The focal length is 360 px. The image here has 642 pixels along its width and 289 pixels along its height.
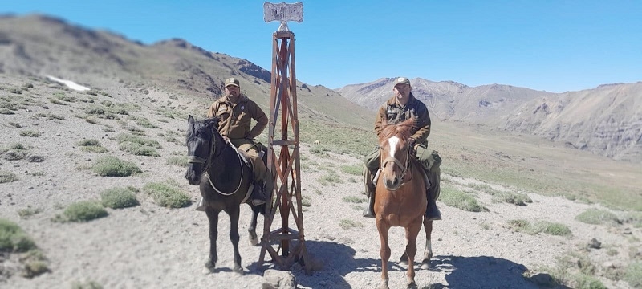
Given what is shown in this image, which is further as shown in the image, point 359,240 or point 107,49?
point 359,240

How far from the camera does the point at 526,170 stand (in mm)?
38656

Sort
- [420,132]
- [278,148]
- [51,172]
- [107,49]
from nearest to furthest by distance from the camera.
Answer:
[107,49] < [420,132] < [51,172] < [278,148]

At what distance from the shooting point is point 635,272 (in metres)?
6.52

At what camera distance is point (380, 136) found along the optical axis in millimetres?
5492

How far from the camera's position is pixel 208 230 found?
301 inches

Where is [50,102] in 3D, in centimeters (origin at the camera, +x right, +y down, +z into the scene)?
(-1513, -236, 2020)

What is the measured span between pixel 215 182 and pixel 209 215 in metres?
0.64

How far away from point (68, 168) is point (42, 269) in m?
9.34

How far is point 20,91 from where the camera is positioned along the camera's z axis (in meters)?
20.5

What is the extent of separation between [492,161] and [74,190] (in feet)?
148

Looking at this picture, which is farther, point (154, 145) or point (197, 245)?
point (154, 145)

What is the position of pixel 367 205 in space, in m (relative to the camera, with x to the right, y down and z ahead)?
(0.83, 1.09, 6.39)

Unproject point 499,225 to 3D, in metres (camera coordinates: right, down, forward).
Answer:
(5.22, 2.36, 10.55)

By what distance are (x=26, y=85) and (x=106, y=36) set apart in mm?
23843

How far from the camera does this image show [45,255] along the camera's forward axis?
246 cm

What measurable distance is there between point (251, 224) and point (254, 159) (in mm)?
1742

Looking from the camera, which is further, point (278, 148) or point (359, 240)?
point (278, 148)

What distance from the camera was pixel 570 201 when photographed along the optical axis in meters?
16.2

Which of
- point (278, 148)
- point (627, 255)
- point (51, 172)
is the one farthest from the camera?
point (278, 148)

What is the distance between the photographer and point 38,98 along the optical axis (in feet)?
66.1

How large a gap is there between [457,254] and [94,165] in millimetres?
10119

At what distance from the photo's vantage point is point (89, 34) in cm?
231
